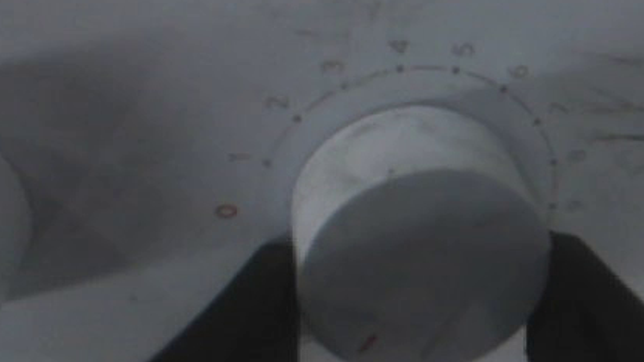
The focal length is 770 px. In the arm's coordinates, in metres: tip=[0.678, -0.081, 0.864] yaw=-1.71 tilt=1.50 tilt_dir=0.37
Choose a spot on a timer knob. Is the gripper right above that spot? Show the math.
Timer knob: at (418, 212)
Spot straight below the gripper: (412, 299)
Offset right in the image ≈ 0.024 m
Offset up in the image ≈ 0.000 m
Image right, in the arm's axes = (cos(yaw), sin(yaw)) = (cos(-1.71), sin(-1.71)) = (-0.139, -0.990)
Image up, in the arm's axes = (-sin(yaw), cos(yaw)) = (0.990, -0.139)
Move = offset right * image right + offset up * image up = 0.024 * (-0.139, -0.990) + 0.000 * (0.990, -0.139) = (-0.003, -0.024) m
Target = tip + move = (0.678, -0.081) + (-0.003, -0.024) = (0.675, -0.105) m
Distance to move = sqrt((-0.003)^2 + (-0.024)^2) = 0.024 m
Lined up (within 0.02 m)? 0.024 >= 0.02, so no
